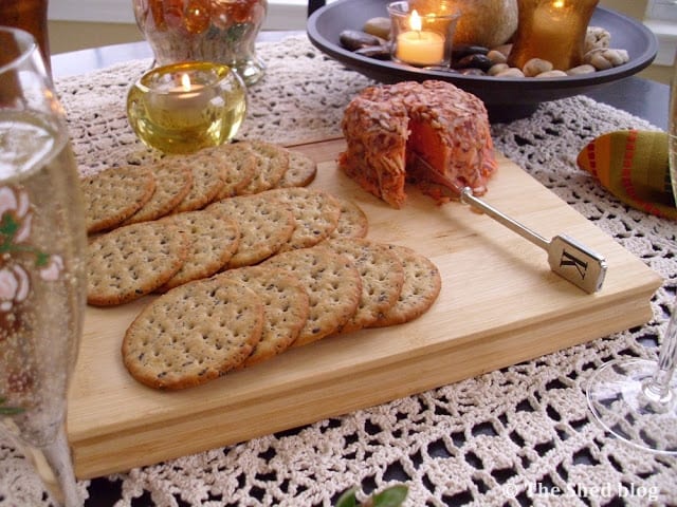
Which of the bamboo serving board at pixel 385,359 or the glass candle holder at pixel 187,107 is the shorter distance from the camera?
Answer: The bamboo serving board, I think.
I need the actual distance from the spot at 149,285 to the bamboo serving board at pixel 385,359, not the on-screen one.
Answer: About 12 centimetres.
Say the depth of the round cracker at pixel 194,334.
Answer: About 52 centimetres.
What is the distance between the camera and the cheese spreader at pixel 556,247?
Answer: Estimated at 58 centimetres.
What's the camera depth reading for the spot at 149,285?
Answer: 55 centimetres or so.
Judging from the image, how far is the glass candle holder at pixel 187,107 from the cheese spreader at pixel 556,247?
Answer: 25 centimetres
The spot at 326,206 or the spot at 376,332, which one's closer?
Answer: That's the spot at 376,332.
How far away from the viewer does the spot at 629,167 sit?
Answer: Around 67 centimetres.
